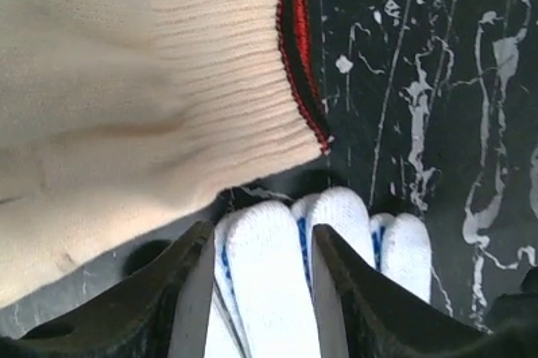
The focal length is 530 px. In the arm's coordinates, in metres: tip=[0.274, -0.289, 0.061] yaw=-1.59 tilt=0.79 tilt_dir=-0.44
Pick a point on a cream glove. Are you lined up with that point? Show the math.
Cream glove: pixel (66, 84)
Going straight down, the gripper lands at: (219, 204)
Offset right in the picture ~ -0.049 m
Offset up in the picture ~ 0.042 m
Picture right, in the arm's axes = (cos(yaw), sin(yaw)) = (cos(-1.59), sin(-1.59)) = (-0.019, -1.000)
Picture up, in the arm's axes = (-sin(yaw), cos(yaw)) = (1.000, -0.019)
Move = offset right * picture right + offset up * picture up = -0.049 * (-0.019, -1.000) + 0.042 * (1.000, -0.019) = (0.043, 0.048) m
New position = tip + move = (0.274, -0.289) + (0.043, 0.048) = (0.317, -0.241) m
Distance to move = sqrt(0.043**2 + 0.048**2) = 0.064 m
Lined up (within 0.02 m)? 0.064 >= 0.02, so no
